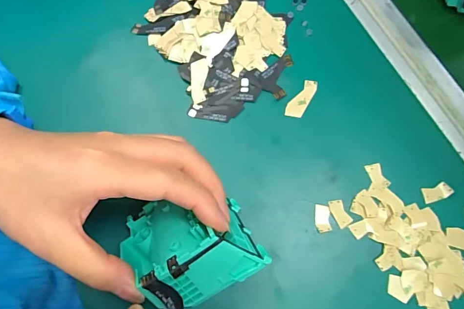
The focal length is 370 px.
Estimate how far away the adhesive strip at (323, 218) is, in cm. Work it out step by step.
Endpoints: (321, 204), (323, 232)
Actual span ≈ 2.1 cm
Apparent span = √((323 - 321)² + (232 - 204)²) = 28 px
Distance = focal length · actual span / apparent span = 370 · 2.1 / 28 = 27.8 cm
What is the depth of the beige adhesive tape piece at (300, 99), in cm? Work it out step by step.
Endpoints: (311, 80), (290, 117)
Actual span ≈ 3.5 cm
Apparent span = √((311 - 290)² + (117 - 80)²) = 43 px
Distance = focal length · actual span / apparent span = 370 · 3.5 / 43 = 30.1 cm
